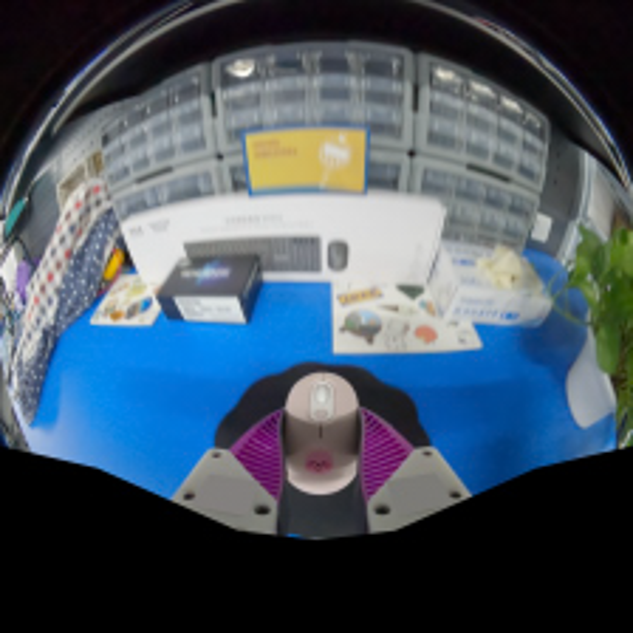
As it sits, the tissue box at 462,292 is 7.2 cm tall.
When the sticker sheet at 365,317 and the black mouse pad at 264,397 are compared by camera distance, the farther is the sticker sheet.
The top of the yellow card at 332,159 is 23.0 cm above the table.
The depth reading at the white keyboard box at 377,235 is 32.5 cm.
